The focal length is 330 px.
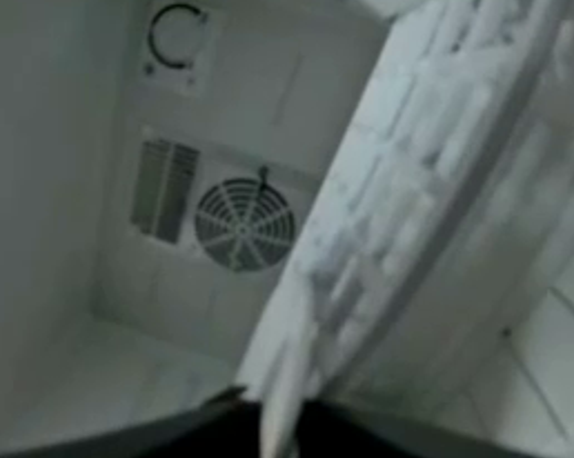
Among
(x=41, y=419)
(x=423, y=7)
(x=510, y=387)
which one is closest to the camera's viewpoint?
(x=423, y=7)

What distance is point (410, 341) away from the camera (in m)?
0.31

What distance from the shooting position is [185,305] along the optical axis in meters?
0.31

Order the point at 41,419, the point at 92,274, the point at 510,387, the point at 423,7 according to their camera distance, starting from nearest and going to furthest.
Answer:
the point at 423,7
the point at 41,419
the point at 510,387
the point at 92,274

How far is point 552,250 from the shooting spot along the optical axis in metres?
0.25

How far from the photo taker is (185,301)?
30.4 centimetres

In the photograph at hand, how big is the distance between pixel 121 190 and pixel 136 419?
0.20 m

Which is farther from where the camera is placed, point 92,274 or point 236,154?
point 92,274

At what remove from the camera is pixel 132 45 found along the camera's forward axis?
0.21m

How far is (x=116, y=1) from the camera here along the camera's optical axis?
178 millimetres

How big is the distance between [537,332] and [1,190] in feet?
1.29

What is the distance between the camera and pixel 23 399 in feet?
0.70

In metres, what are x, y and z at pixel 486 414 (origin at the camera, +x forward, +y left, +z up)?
(0.250, -0.178, -0.163)

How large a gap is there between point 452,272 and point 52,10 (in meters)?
0.34

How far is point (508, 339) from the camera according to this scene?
26.5cm

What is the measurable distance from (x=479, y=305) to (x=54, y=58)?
1.245 ft

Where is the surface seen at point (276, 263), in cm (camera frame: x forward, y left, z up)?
(27.3, 0.8, -2.8)

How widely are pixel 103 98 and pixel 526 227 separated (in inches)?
13.95

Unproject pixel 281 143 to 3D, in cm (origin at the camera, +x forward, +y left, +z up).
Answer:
(24.0, 0.4, 6.2)

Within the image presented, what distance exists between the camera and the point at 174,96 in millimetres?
228

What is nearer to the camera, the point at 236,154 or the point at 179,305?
the point at 236,154

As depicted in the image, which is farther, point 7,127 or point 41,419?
point 41,419

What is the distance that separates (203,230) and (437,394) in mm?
288
